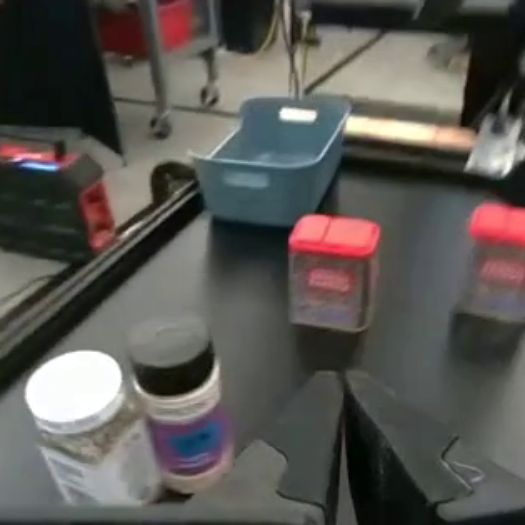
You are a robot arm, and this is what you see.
Query: A hand sweeping in sideways from the left side of the frame would come level with which one first, the white cap at pixel column 75, row 395 or the black lid at pixel column 172, row 350?
a) the black lid
b) the white cap
Result: b)
Query: A person stands across from the camera looking straight at it. To that person, is the black lid at pixel column 172, row 350 on the right or left side of the white cap at pixel column 75, row 395?
a) right
b) left
Result: b)
